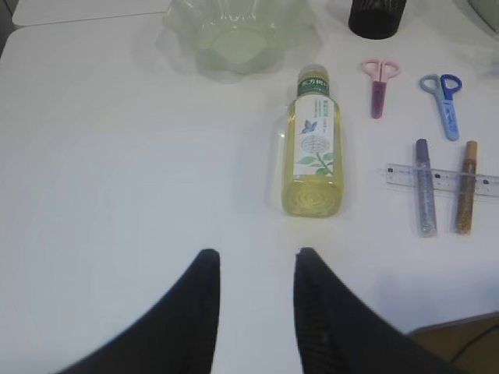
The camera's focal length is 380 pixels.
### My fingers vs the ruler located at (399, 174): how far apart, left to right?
Right 16.6 cm

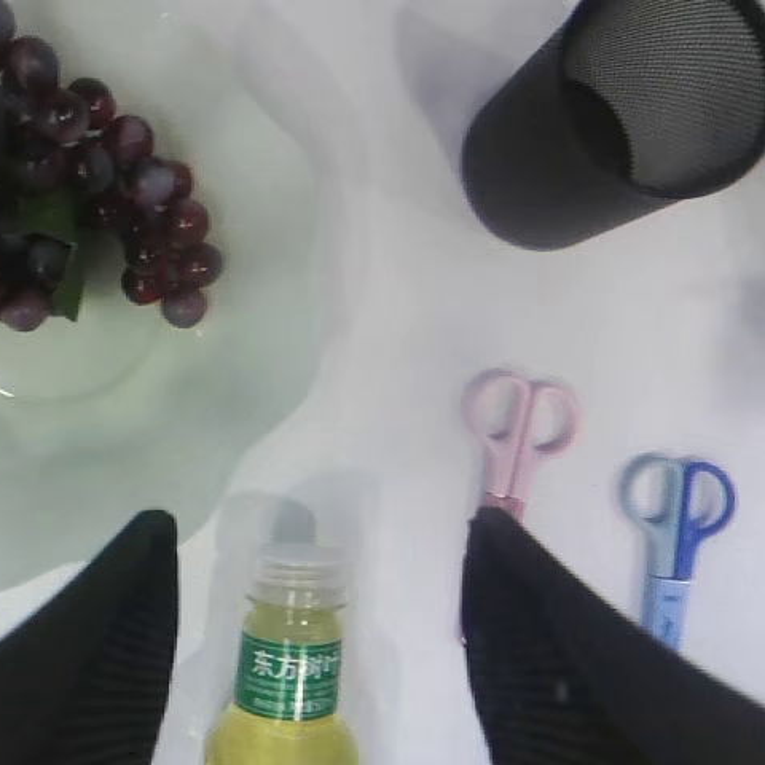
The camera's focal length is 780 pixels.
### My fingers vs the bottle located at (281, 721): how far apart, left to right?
Left 1.3 cm

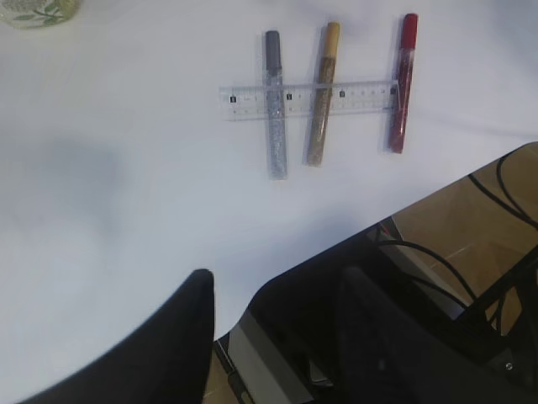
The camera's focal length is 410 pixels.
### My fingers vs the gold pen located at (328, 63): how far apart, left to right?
Right 4.8 cm

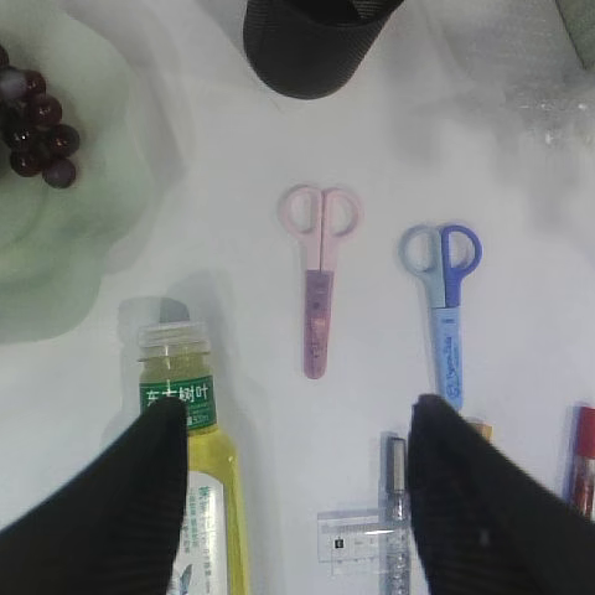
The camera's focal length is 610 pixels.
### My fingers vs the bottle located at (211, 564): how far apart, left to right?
Left 4.2 cm

